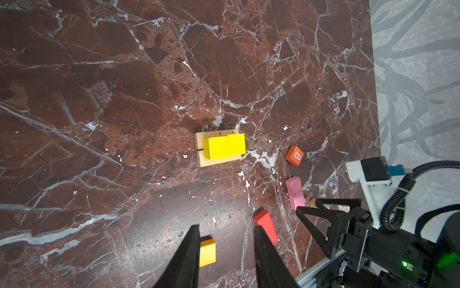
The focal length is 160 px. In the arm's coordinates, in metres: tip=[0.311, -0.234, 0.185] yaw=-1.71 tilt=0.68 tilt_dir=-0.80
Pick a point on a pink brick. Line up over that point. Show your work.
Pink brick: at (295, 193)
Spot straight below the gripper: (177, 184)
Offset right in the image ≈ 0.235 m
Offset up in the image ≈ -0.035 m
Image right, in the arm's axes = (cos(yaw), sin(yaw)) = (cos(-1.71), sin(-1.71)) = (-0.139, -0.990)
Image up, in the arm's axes = (-sin(yaw), cos(yaw)) = (0.990, -0.139)
Move = offset right × image right + offset up × image up = 0.235 × (-0.139, -0.990) + (-0.035) × (0.990, -0.139) = (-0.067, -0.228) m
Goal = tip + move = (0.311, -0.234) + (-0.067, -0.228) = (0.244, -0.462) m
Distance to move = √((-0.067)² + (-0.228)²) = 0.238 m
Lined up before the move (within 0.02 m)? 0.238 ≥ 0.02, so no
